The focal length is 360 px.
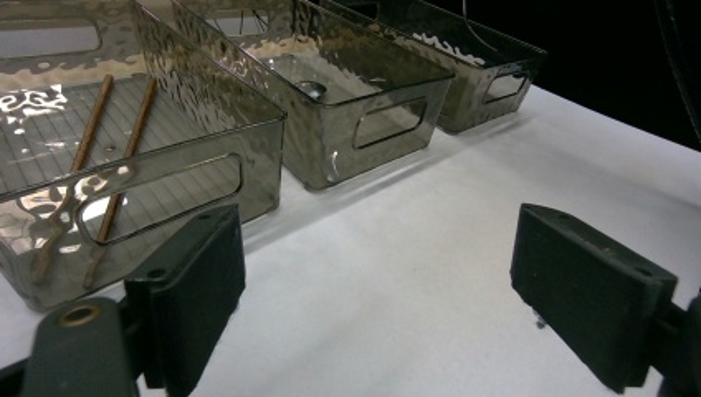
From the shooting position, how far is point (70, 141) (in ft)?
0.93

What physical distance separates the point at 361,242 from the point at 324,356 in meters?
0.09

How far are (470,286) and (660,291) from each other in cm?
18.3

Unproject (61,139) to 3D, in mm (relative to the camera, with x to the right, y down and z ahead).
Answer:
(-230, -47, 284)

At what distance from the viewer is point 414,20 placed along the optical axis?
0.55 meters

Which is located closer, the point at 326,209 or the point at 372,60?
the point at 326,209

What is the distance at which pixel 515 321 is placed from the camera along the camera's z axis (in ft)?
0.73

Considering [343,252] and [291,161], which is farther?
[291,161]

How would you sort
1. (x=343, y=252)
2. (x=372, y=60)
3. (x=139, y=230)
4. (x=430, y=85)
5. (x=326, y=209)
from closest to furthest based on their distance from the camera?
(x=139, y=230)
(x=343, y=252)
(x=326, y=209)
(x=430, y=85)
(x=372, y=60)

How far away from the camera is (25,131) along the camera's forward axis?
28.5 cm

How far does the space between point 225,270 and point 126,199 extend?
0.20 m

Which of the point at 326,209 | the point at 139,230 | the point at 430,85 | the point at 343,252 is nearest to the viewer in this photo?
the point at 139,230

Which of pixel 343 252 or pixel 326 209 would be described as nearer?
pixel 343 252

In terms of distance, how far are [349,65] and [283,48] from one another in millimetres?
121

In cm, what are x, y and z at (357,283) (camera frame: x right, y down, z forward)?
(0.5, 5.3, 22.6)

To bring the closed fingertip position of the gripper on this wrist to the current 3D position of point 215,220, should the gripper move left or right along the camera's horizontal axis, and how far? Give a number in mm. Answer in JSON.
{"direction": "left", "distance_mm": 43}

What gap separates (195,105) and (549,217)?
30.5 cm

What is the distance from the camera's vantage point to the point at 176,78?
326mm

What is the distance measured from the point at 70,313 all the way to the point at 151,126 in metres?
0.30

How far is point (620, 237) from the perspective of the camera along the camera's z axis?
0.30m

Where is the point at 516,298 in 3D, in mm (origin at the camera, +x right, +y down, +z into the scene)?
(110, 66, 236)

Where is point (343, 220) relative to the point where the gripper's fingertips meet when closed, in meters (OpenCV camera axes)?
(-0.015, 0.009, 0.153)

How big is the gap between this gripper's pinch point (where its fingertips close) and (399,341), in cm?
11.5

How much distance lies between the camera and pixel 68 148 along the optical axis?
27.7 centimetres

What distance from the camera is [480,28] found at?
47.8cm

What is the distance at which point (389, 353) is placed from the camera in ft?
0.64

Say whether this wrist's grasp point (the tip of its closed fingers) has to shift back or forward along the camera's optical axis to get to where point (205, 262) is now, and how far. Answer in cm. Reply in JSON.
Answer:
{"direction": "back", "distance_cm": 3.7}
